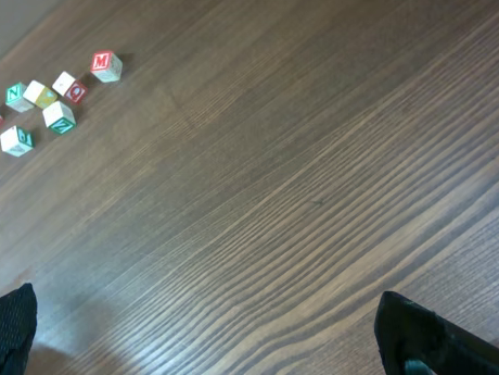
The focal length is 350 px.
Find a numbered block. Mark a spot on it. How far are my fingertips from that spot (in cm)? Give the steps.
Where the fingertips would meet: pixel (205, 307), depth ≈ 9.5 cm
Numbered block: pixel (106, 64), depth ≈ 48.4 cm
Forward = object depth - fingertip depth = 48.4 - 9.5 = 38.9 cm
Right of the fingertips ≈ -13.6 cm
Down from the fingertips ≈ -19.1 cm
Total distance = sqrt(forward^2 + right^2 + down^2) = sqrt(38.9^2 + (-13.6)^2 + (-19.1)^2) = 45.4 cm
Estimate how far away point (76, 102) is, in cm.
52.1
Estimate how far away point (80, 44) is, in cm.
55.4
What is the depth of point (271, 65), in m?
0.433
